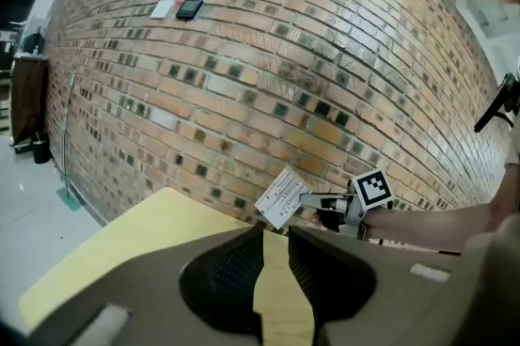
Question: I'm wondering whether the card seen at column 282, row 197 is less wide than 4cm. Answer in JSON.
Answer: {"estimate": false}

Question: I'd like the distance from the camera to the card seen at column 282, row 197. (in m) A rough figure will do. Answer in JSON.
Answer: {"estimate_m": 0.35}

